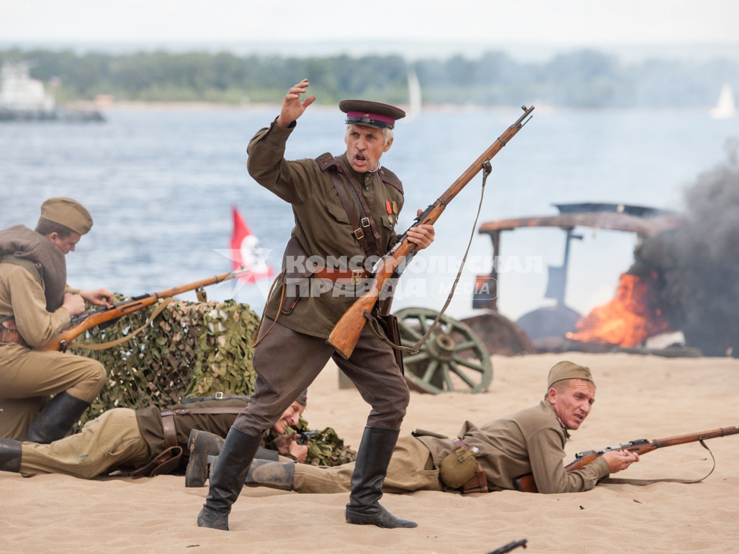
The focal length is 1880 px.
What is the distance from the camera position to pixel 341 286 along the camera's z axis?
28.3ft

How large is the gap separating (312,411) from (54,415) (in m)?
4.06

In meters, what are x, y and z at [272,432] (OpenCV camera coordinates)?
(-0.59, 0.93, 11.32)

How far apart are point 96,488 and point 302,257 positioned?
2.30 metres

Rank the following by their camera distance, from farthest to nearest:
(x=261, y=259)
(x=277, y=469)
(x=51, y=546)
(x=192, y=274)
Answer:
1. (x=192, y=274)
2. (x=261, y=259)
3. (x=277, y=469)
4. (x=51, y=546)

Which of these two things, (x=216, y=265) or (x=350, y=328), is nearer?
(x=350, y=328)

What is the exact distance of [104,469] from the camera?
10622 mm

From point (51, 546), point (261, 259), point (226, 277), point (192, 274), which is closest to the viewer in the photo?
point (51, 546)

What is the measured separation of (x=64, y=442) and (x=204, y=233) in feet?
227

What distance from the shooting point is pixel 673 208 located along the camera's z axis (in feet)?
89.1

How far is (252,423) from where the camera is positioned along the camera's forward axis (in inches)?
329

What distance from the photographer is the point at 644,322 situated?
928 inches

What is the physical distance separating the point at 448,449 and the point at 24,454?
2349 millimetres

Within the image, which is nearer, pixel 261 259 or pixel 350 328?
pixel 350 328

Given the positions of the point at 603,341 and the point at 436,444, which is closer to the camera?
the point at 436,444

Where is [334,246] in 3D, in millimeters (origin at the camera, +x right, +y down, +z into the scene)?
(-162, -138, 8610)

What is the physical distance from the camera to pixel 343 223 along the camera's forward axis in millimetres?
8610

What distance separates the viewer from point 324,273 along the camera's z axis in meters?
8.56

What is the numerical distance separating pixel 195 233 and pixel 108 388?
6670 cm

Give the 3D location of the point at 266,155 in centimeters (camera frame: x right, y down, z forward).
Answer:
(-43, -51, 788)

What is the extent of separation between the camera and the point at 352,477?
8914mm

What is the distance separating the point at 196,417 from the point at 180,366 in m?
1.32

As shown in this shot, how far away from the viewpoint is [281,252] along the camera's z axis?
207 feet
